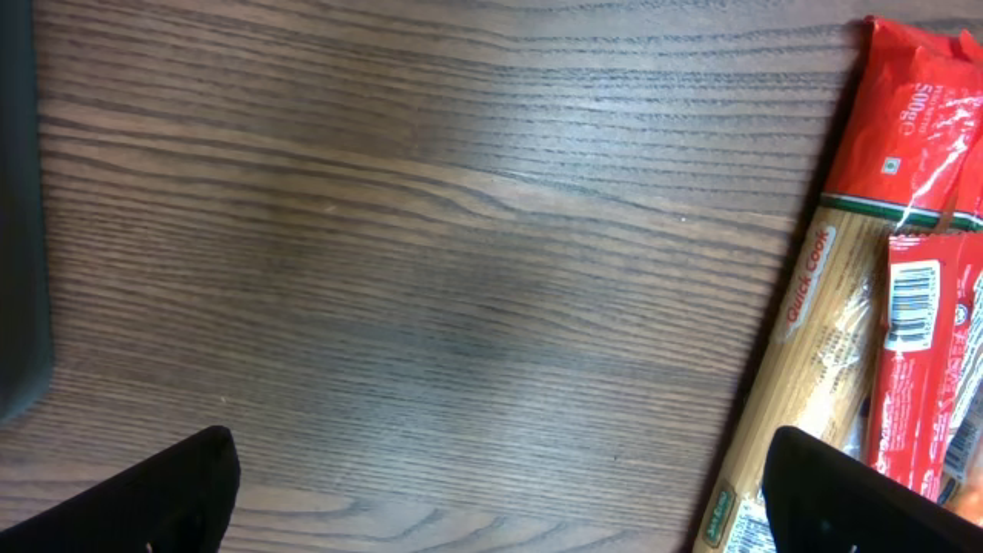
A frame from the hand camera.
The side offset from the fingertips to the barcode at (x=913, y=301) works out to 14.9 cm to the right.
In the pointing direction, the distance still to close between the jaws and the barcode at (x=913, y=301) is 8.2 cm.
